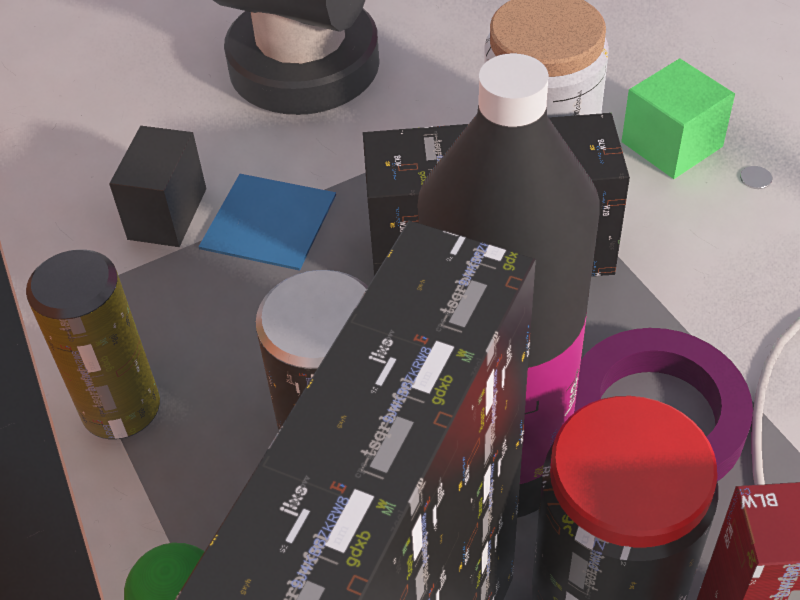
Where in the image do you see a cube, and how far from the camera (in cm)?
[677, 117], 86.4 cm

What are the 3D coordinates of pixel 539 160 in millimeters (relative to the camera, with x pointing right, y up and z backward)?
(62, 62, -524)

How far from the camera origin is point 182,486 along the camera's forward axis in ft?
2.442

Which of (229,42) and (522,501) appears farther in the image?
(229,42)

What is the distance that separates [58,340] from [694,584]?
39.9cm

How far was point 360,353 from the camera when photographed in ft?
1.469

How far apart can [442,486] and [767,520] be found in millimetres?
160

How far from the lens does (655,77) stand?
2.932ft

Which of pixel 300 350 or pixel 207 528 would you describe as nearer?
pixel 300 350

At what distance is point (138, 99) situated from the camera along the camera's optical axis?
98.8cm

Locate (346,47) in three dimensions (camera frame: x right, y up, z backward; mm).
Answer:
(-44, 208, -965)

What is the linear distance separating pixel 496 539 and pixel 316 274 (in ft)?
0.664

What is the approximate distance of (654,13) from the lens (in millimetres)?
1033

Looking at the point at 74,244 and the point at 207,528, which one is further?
the point at 74,244

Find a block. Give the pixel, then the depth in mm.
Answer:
(158, 186), 834 mm

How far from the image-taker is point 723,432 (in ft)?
2.379

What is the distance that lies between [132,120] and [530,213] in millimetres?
533

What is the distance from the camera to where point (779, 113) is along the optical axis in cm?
94.4

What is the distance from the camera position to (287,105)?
37.61 inches
